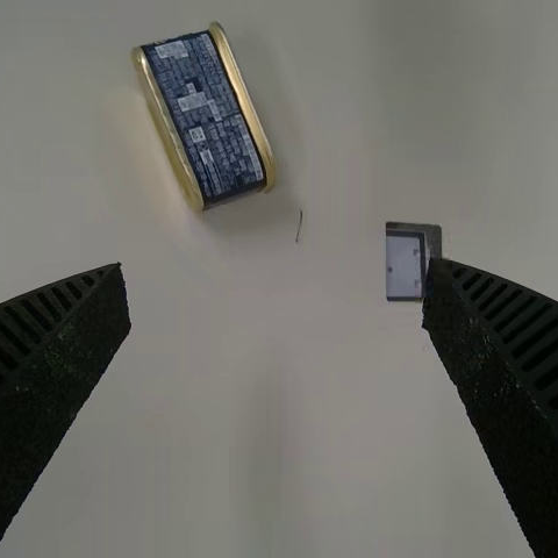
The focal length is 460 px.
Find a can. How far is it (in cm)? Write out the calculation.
Location: (201, 109)
Edges: (173, 39), (237, 196)
Size in the image = sqrt((237 - 173)**2 + (196 - 39)**2) = 170 px
Actual size ~ 9.6 cm
Distance from the camera = focal length * actual size / size in the image = 460 * 9.6 / 170 = 26.0 cm
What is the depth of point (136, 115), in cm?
29.4
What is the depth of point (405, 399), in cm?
34.6
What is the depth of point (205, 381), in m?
0.303
